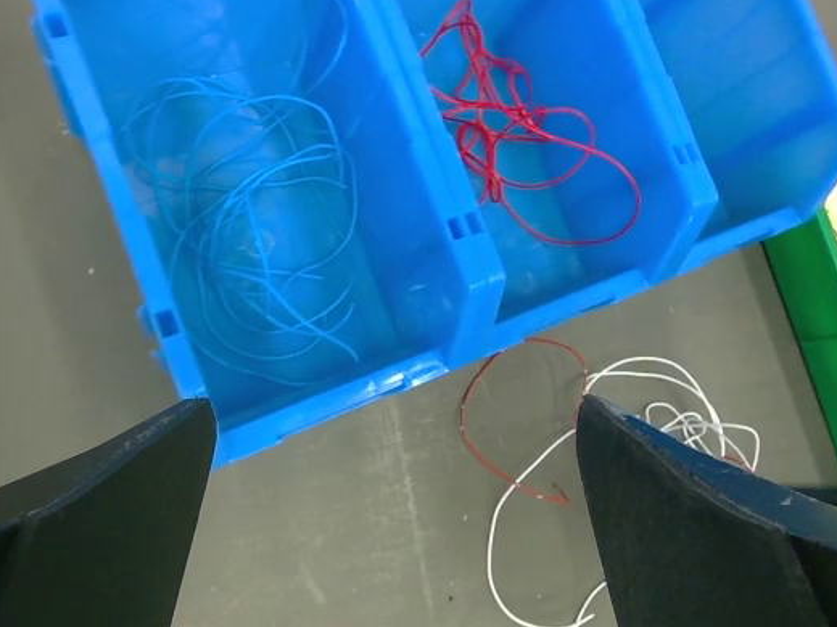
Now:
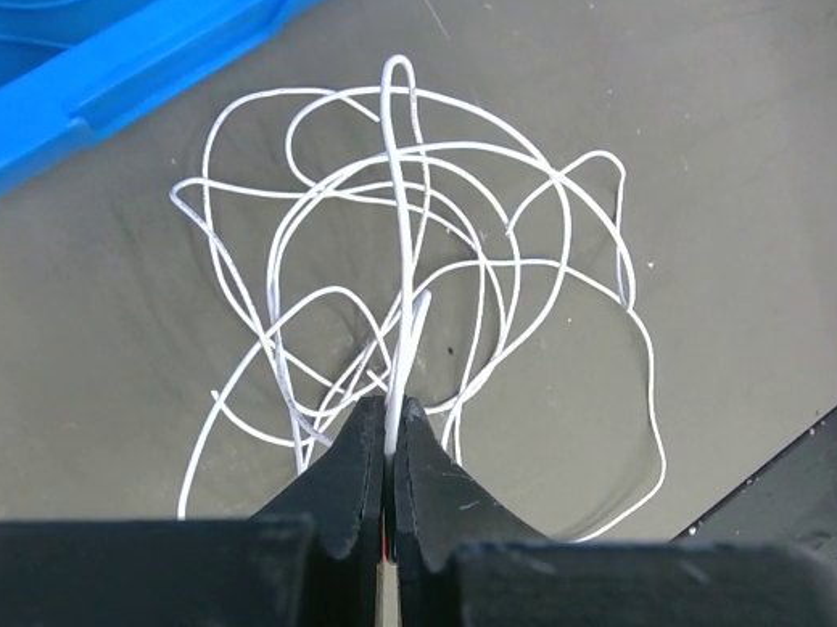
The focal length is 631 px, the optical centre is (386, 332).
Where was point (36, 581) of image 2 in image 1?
on the gripper
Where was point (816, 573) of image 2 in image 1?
on the gripper
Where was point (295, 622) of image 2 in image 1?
on the gripper
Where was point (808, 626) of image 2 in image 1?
on the gripper
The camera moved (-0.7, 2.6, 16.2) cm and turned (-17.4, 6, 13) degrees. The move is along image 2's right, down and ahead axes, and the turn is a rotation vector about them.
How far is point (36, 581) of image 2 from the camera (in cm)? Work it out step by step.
Same point in image 1: it moves with the camera, so can't triangulate
Depth by eye: about 3.2 cm
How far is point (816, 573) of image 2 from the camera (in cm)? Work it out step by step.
Same point in image 1: it moves with the camera, so can't triangulate
Depth by eye: about 3.2 cm
